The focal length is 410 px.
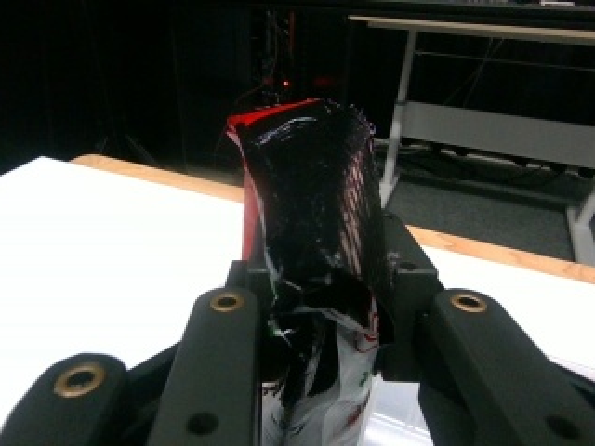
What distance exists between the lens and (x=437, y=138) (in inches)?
67.49

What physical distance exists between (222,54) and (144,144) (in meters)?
0.480

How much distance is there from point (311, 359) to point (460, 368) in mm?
26

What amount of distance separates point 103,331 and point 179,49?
1.364 m

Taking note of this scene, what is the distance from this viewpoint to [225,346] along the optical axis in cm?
6.1

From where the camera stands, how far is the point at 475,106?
1828 mm

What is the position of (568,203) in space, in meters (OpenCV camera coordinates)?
(1.201, -0.087, 1.828)

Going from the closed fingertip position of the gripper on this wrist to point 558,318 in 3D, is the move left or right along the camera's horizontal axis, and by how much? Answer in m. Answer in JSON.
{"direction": "right", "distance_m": 0.222}

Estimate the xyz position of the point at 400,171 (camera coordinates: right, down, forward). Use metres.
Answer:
(0.508, -0.253, 2.019)

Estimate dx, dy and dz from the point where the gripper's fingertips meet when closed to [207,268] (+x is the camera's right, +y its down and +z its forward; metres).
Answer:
(-0.094, 0.038, 0.281)

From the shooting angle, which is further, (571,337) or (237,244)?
(237,244)

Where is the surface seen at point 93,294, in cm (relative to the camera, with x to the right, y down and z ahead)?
(-18.4, 6.5, 35.7)

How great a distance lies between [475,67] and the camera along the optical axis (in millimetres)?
1736

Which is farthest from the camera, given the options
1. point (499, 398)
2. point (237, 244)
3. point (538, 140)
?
point (538, 140)

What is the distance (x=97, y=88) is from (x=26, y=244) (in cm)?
121.6

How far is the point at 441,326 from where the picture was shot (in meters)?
0.071

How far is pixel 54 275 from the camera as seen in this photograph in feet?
1.230

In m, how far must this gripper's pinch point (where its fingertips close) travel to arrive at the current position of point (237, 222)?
0.358

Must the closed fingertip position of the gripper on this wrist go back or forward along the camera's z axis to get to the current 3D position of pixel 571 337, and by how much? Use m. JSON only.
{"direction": "forward", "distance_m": 0.228}

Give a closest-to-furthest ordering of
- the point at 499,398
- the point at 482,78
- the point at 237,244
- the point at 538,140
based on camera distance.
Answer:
1. the point at 499,398
2. the point at 237,244
3. the point at 538,140
4. the point at 482,78

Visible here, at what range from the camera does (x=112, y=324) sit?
0.331 m

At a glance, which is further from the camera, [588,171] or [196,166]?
[588,171]

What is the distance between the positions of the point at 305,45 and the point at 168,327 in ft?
6.622

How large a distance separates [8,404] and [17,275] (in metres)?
0.144

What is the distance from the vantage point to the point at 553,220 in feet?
5.620

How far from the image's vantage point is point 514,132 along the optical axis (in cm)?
159.2

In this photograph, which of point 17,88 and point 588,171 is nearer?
point 17,88
